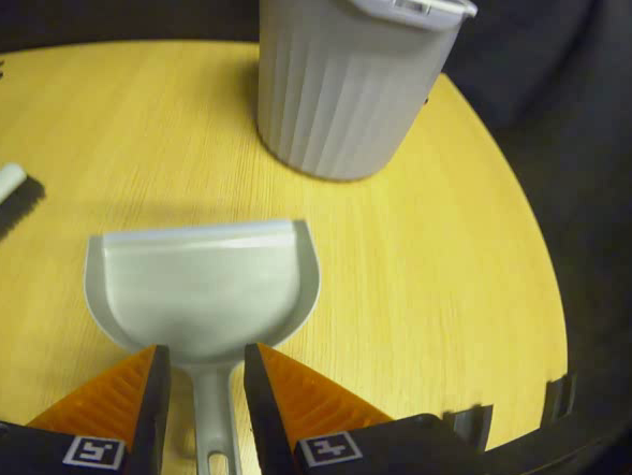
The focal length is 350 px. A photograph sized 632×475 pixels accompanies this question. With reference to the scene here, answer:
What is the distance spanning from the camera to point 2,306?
0.697 feet

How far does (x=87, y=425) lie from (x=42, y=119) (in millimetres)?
480

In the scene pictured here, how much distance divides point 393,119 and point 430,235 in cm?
15.2

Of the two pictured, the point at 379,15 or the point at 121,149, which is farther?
the point at 121,149

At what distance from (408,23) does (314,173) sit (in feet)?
0.709

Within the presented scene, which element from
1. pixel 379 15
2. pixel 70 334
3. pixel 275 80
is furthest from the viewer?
pixel 275 80

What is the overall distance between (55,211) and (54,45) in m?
0.465

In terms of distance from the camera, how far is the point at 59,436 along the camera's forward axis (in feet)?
0.189

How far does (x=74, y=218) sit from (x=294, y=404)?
0.308m

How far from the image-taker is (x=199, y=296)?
26.5 cm

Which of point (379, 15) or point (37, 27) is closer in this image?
point (379, 15)

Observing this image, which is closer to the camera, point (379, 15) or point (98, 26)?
point (379, 15)

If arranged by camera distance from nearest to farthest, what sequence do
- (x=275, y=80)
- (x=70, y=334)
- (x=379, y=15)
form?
(x=379, y=15) < (x=70, y=334) < (x=275, y=80)

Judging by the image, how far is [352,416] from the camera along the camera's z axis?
0.100 metres

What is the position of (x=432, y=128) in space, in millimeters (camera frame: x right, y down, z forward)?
(193, -179, 489)

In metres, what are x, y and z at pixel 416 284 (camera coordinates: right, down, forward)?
(0.107, 0.054, 0.342)

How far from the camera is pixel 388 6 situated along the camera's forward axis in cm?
17.6

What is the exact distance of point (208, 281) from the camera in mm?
272

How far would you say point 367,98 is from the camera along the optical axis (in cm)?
27.3

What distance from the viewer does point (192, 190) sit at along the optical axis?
0.340 m

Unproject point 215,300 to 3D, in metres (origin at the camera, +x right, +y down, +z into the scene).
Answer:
(-0.080, 0.059, 0.268)

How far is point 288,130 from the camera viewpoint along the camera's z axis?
0.341m

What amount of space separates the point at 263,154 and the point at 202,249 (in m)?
0.173
